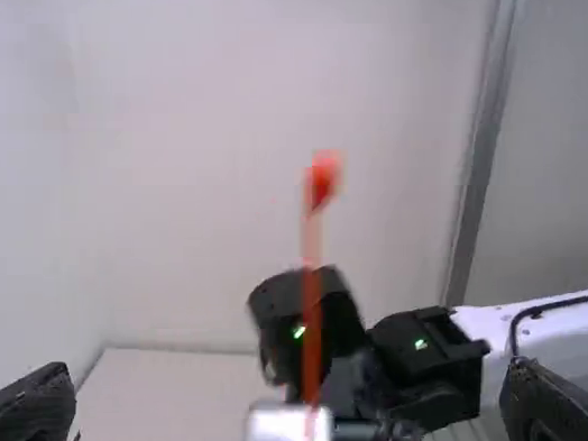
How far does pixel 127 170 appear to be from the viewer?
0.888 metres

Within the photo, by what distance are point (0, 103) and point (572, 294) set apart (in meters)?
0.765

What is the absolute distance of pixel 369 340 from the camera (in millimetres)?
333

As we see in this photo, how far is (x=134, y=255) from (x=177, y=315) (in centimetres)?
17.4

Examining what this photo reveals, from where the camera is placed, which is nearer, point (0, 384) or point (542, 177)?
point (0, 384)

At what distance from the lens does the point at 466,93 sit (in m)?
0.830

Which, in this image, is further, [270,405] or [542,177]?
[542,177]

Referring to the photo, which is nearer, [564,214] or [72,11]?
[72,11]

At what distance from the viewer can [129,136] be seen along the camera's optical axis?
0.864 meters

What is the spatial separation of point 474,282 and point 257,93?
1.988 feet

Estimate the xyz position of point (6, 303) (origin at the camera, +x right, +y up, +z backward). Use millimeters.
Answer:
(-451, -130, -670)

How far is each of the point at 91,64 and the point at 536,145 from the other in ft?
2.844

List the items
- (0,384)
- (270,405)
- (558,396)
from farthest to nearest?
1. (0,384)
2. (270,405)
3. (558,396)

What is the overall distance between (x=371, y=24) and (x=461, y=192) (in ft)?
1.208

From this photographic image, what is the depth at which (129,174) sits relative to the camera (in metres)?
0.891

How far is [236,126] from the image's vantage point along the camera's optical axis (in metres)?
0.857

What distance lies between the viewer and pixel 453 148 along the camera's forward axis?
34.15 inches

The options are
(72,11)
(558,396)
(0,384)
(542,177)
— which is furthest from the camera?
(542,177)

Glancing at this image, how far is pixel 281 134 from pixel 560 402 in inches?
32.08

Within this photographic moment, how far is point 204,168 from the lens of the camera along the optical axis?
887mm

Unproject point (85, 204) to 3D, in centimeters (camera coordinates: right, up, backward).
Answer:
(-43.9, 3.3, -91.2)

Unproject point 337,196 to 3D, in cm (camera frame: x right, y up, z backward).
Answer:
(8.8, 4.8, -90.4)

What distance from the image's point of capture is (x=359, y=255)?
3.106 feet
